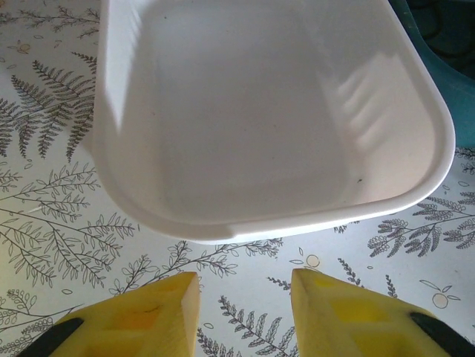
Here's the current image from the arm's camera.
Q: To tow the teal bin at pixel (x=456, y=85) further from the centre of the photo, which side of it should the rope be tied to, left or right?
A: right
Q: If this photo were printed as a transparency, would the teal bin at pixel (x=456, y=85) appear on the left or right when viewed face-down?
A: left
